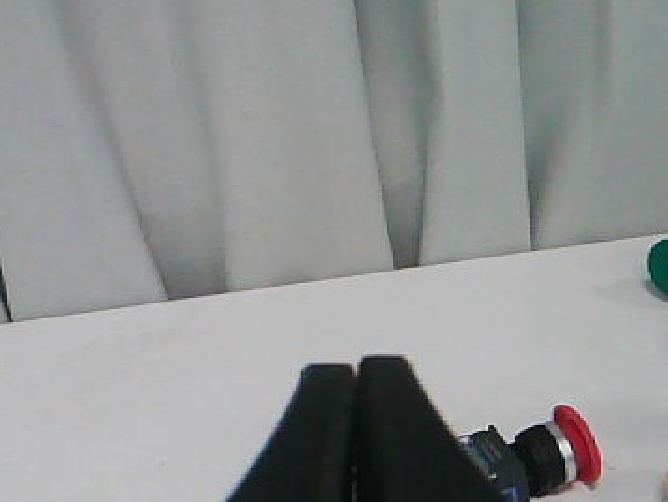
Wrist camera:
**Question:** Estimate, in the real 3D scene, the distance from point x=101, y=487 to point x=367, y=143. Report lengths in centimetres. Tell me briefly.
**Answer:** The 3D distance between point x=101, y=487 and point x=367, y=143 comes to 27.7 cm.

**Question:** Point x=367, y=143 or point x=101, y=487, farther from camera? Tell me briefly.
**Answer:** Between point x=367, y=143 and point x=101, y=487, the one lying at greater depth is point x=367, y=143.

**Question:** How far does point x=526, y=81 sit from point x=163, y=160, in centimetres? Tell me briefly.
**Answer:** The straight-line distance between point x=163, y=160 and point x=526, y=81 is 25.3 cm.

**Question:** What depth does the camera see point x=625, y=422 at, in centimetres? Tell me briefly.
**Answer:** From the viewpoint of this photo, point x=625, y=422 is 47.1 cm away.

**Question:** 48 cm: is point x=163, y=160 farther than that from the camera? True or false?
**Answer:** True

